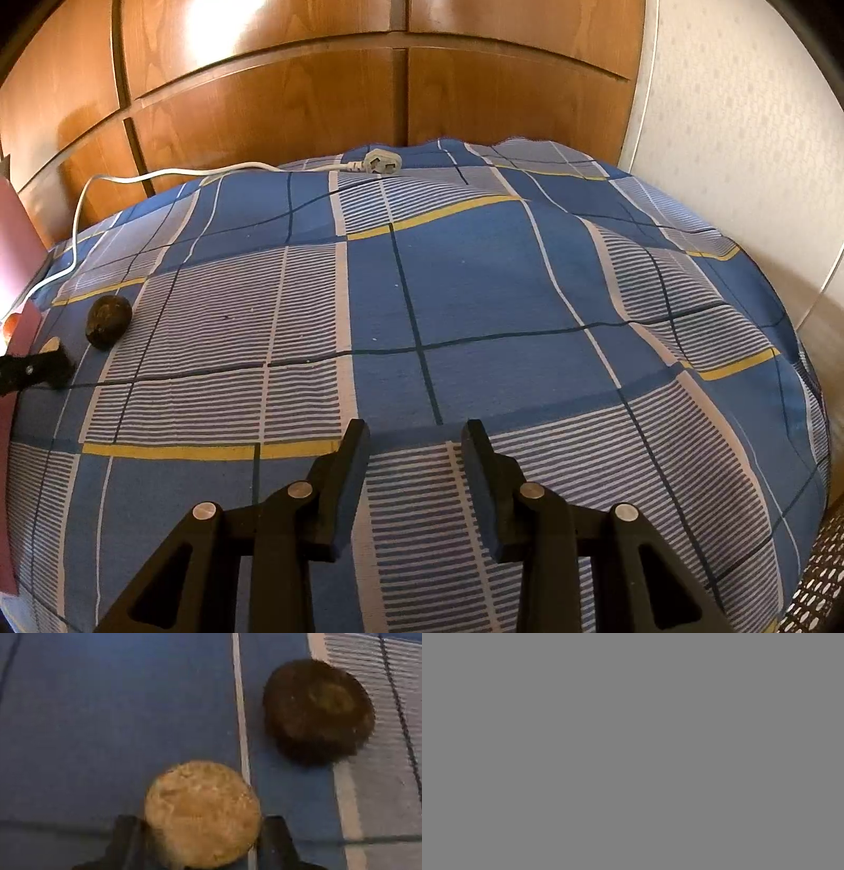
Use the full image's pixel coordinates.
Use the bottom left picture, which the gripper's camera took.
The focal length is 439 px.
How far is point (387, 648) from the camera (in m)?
0.205
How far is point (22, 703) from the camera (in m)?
0.157
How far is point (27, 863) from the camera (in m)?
0.126
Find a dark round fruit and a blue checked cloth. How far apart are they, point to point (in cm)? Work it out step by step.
Dark round fruit: pixel (318, 712), depth ≈ 15.2 cm
Blue checked cloth: pixel (96, 701), depth ≈ 16.4 cm
Offset across the image ≈ 8.2 cm
Depth offset = 16.4 - 15.2 = 1.2 cm
Straight-line distance = √(offset across the image² + depth offset²) = √(8.2² + 1.2²) = 8.3 cm
